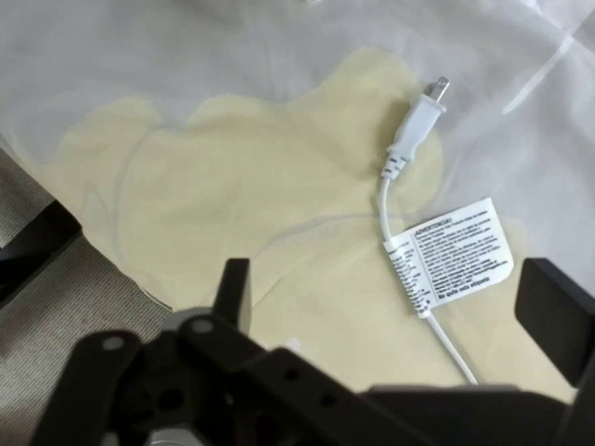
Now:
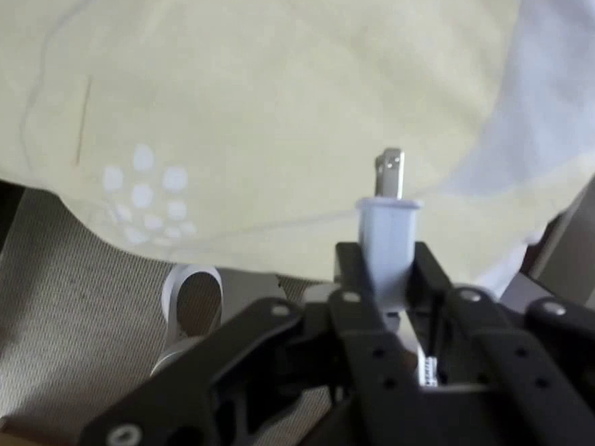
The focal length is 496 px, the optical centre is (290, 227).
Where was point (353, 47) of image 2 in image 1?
[479, 331]
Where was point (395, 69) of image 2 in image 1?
[504, 358]
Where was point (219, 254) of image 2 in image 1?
hidden
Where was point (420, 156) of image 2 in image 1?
hidden
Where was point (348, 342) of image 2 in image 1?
on the gripper
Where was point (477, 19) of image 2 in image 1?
hidden
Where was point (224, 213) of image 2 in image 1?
hidden
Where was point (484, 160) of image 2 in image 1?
hidden
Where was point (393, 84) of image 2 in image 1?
[499, 368]
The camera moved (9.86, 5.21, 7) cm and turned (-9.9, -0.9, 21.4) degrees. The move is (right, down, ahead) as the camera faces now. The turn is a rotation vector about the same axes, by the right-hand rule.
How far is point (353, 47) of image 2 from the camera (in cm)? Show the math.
Match in image 1: (479, 331)
Lens distortion: small
Without the rotation = (479, 331) rotated by (9.9, 0.9, -21.4) degrees = (495, 169)
Shift in x = 495 - 353 = 142 px
Pixels from centre = 495 - 290 = 205 px
Depth = (focal length * move right - pixels from centre * move ahead) / shift = (496 * 9.86 - 205 * 7) / 142 = (4890.56 - 1435) / 142 = 3455.56 / 142 = 24.3 cm
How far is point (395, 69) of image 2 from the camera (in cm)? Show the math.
Match in image 1: (504, 358)
Lens distortion: small
Without the rotation = (504, 358) rotated by (9.9, 0.9, -21.4) degrees = (527, 185)
Shift in x = 527 - 395 = 132 px
Pixels from centre = 527 - 290 = 237 px
Depth = (focal length * move right - pixels from centre * move ahead) / shift = (496 * 9.86 - 237 * 7) / 132 = (4890.56 - 1659) / 132 = 3231.56 / 132 = 24.5 cm
